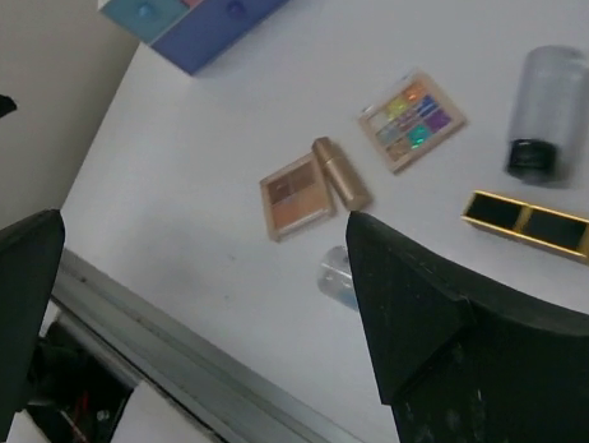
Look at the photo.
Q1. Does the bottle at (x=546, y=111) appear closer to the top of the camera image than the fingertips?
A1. yes

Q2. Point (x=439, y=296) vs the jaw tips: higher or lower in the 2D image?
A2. lower

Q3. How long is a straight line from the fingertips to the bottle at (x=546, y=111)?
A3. 29.2 centimeters

